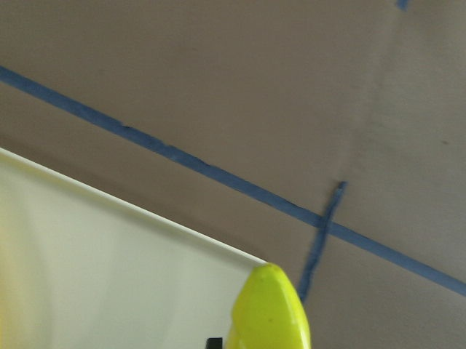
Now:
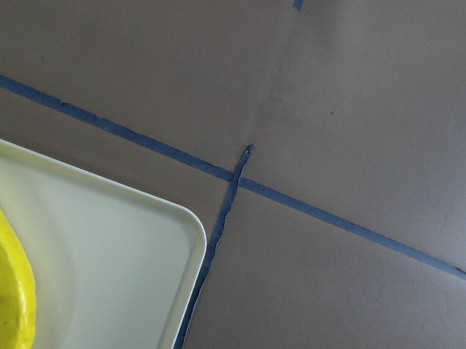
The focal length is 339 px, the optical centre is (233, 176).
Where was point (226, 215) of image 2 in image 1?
[311, 269]
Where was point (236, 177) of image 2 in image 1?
[325, 222]
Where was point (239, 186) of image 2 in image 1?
[329, 233]
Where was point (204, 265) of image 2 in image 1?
hidden
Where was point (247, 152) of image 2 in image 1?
[339, 191]
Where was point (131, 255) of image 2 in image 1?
[196, 317]
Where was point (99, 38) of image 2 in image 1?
[168, 48]
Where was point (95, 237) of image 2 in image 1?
[155, 292]
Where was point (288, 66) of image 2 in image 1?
[392, 82]
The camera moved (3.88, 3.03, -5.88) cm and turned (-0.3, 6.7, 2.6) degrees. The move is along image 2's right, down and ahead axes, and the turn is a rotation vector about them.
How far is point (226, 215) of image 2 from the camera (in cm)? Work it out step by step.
In image 1: (311, 269)
Lens distortion: small
Without the rotation = (311, 269) rotated by (0.3, -6.7, -2.6) degrees = (274, 263)
Parallax in x = 274 − 226 = 48 px
Pixels from centre = 274 − 233 = 41 px
Depth = (focal length × move right − pixels from centre × move ahead) ÷ parallax = (339 × 3.88 − 41 × (-5.88)) ÷ 48 = (1315.32 − (-241.08)) ÷ 48 = 1556.4 ÷ 48 = 32.4 cm
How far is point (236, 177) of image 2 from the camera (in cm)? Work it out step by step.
In image 1: (325, 222)
Lens distortion: small
Without the rotation = (325, 222) rotated by (0.3, -6.7, -2.6) degrees = (285, 216)
Parallax in x = 285 − 236 = 49 px
Pixels from centre = 285 − 233 = 52 px
Depth = (focal length × move right − pixels from centre × move ahead) ÷ parallax = (339 × 3.88 − 52 × (-5.88)) ÷ 49 = (1315.32 − (-305.76)) ÷ 49 = 1621.08 ÷ 49 = 33.1 cm
